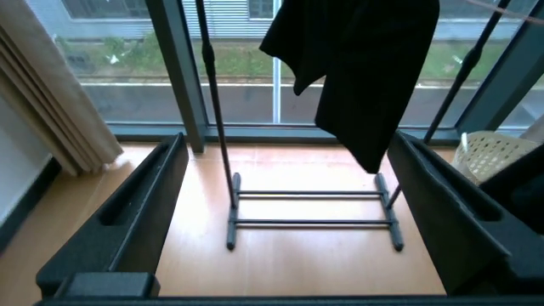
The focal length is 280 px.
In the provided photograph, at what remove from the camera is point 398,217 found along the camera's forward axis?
4.330 feet

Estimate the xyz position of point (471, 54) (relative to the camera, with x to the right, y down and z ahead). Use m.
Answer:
(0.547, -0.256, 0.740)

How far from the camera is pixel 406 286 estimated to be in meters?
1.110

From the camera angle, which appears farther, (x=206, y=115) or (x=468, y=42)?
(x=206, y=115)

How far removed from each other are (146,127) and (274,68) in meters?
0.876

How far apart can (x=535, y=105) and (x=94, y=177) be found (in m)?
2.432

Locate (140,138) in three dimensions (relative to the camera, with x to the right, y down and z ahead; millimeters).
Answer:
(-774, -71, 1675)

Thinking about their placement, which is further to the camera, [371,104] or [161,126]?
[161,126]

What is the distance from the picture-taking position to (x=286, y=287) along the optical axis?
3.676 feet

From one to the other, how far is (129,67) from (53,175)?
0.736 meters

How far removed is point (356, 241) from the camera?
1242 millimetres

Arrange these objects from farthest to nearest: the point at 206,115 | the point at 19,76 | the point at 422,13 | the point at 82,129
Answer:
the point at 206,115 > the point at 82,129 > the point at 19,76 > the point at 422,13

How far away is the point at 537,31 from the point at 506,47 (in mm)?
143

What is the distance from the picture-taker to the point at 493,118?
1342 mm

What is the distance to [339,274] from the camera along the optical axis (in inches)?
45.22

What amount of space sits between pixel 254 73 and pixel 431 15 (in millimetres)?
1000

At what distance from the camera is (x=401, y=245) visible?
1.193 m

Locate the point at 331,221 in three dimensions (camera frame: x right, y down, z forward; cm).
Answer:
(29.3, 33.5, 129.5)

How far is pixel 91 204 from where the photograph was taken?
4.607ft

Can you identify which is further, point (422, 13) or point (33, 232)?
point (33, 232)

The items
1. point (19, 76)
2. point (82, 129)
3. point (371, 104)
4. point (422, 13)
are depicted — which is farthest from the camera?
point (82, 129)

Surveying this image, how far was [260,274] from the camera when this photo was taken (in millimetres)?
1158

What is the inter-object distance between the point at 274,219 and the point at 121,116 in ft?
3.668
